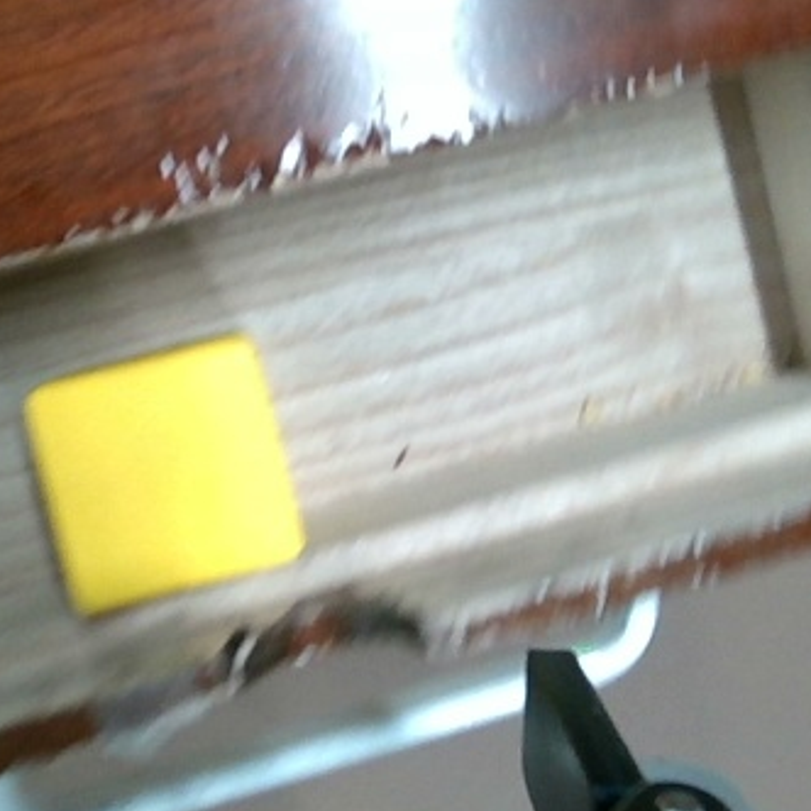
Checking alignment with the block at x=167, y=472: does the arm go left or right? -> Left.
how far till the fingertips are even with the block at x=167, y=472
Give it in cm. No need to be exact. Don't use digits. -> Four centimetres.
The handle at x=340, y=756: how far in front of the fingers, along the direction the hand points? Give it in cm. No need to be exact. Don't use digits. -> Six centimetres.
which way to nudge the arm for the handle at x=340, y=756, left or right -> Right.
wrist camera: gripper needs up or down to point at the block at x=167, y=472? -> Up.
